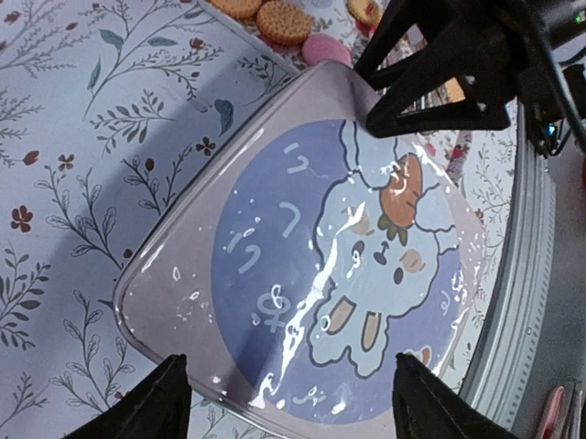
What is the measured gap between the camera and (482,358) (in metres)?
0.267

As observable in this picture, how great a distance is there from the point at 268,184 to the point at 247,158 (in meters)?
0.014

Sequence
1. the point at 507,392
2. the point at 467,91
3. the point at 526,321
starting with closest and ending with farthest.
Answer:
the point at 467,91 → the point at 507,392 → the point at 526,321

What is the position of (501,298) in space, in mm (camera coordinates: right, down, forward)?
(240, 95, 291)

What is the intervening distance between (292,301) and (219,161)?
6.8 centimetres

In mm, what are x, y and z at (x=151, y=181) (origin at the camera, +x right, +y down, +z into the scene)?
(-84, -21, 177)

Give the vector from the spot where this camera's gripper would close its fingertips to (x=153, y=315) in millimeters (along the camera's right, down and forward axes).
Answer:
(-51, -15, 10)

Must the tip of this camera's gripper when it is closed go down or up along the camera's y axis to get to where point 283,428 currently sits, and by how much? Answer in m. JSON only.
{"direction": "down", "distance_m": 0.042}

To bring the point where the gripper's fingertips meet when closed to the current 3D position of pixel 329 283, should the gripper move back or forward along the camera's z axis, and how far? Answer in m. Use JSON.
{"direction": "forward", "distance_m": 0.047}

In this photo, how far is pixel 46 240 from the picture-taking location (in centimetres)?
14.5

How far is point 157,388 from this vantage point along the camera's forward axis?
0.070 m

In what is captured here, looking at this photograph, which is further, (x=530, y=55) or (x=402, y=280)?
(x=402, y=280)

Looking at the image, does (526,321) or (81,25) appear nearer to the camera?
(81,25)

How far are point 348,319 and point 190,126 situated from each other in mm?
152

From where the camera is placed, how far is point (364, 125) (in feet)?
0.539

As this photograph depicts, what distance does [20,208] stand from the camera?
0.460 feet

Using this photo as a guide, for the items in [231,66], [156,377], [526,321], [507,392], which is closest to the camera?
[156,377]

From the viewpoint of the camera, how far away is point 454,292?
0.175m

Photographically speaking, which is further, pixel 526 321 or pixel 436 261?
pixel 526 321

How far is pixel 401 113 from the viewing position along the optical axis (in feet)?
0.506

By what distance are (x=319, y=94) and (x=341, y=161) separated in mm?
37

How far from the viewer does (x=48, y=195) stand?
0.149 metres

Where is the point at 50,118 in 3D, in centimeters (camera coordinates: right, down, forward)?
(-15.6, -6.3, 15.5)

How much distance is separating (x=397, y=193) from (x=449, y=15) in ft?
0.345

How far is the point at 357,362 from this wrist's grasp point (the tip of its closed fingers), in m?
0.060

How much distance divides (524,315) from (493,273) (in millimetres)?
99

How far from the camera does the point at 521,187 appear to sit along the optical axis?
0.353 meters
